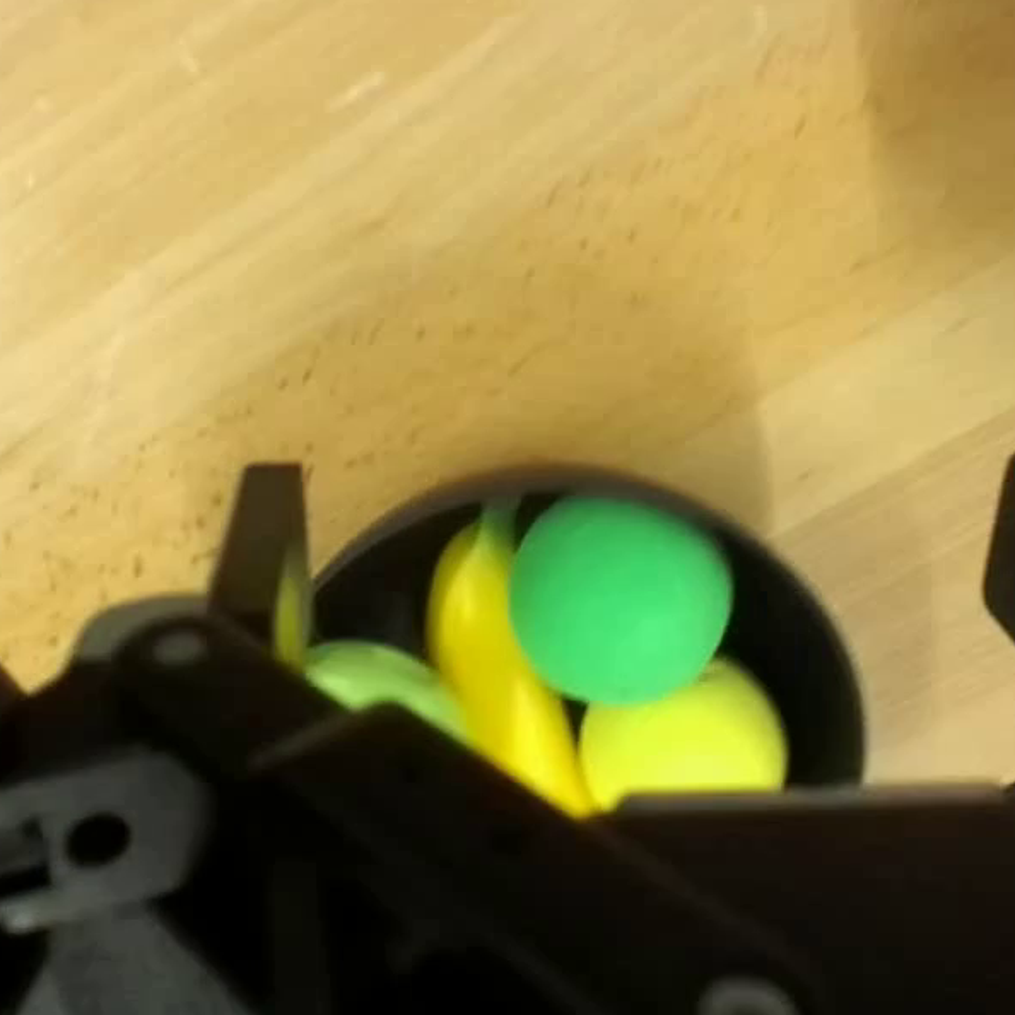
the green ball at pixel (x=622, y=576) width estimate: 2 inches
